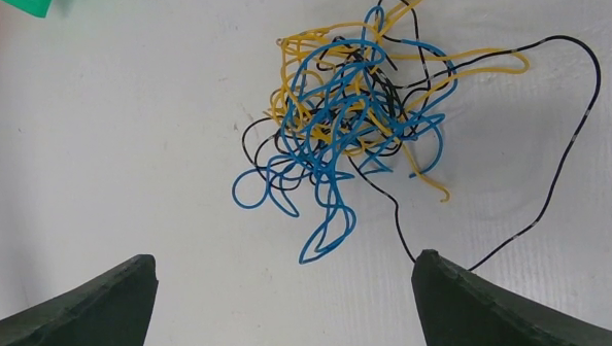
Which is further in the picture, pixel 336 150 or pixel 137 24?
pixel 137 24

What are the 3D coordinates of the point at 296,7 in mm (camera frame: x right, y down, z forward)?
(-7, -107, 299)

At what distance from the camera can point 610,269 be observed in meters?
0.23

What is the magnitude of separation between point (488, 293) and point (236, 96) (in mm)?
264

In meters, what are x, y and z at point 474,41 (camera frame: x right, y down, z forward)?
(0.091, -0.071, 0.250)

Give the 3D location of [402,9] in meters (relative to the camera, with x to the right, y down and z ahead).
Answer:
(0.055, -0.094, 0.266)

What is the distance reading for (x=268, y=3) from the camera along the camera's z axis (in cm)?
30.9

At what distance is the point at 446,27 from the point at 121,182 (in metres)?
0.31

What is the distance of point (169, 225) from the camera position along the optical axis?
15.41 inches

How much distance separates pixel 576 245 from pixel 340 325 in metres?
0.16

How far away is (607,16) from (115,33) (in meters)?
0.35

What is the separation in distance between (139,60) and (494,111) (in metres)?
0.28

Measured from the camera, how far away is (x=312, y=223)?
318mm

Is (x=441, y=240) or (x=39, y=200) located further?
(x=39, y=200)

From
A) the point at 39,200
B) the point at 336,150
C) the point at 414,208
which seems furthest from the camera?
the point at 39,200

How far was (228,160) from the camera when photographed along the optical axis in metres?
0.35

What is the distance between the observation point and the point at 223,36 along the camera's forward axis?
331 millimetres

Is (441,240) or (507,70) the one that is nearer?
(507,70)

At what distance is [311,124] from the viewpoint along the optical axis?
9.29 inches

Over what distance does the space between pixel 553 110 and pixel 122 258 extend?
1.273 ft

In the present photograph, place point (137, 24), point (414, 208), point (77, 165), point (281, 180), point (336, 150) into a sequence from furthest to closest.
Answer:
point (77, 165), point (137, 24), point (281, 180), point (414, 208), point (336, 150)

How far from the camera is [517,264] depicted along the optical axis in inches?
10.05

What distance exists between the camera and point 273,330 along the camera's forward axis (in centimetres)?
35.2
